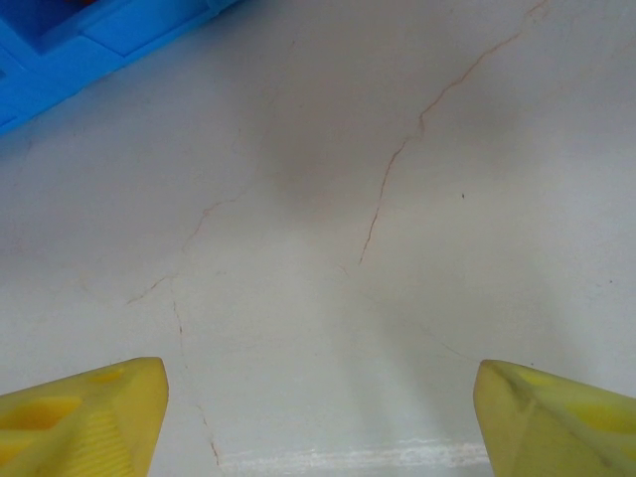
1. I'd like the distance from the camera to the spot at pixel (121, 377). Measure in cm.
7.9cm
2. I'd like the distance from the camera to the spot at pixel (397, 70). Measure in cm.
21.8cm
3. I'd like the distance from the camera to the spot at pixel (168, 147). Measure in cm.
25.7cm
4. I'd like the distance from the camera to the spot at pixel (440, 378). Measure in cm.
20.1cm
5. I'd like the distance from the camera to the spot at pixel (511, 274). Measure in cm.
19.4cm
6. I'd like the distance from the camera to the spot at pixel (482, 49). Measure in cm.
20.5cm
